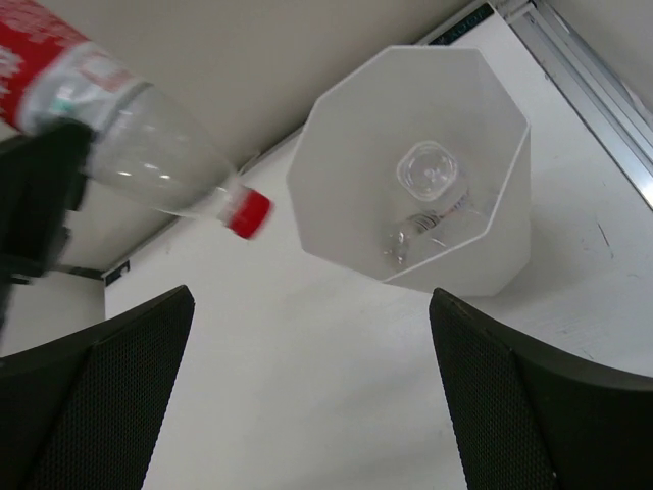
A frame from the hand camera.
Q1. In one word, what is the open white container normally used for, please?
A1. Storage

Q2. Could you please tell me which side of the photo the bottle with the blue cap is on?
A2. The bottle is on the left side, but its cap is red rather than blue.

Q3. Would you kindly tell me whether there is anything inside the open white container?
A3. Yes, there are clear plastic items inside it.

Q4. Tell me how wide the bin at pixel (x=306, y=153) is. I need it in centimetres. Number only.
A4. 21.9

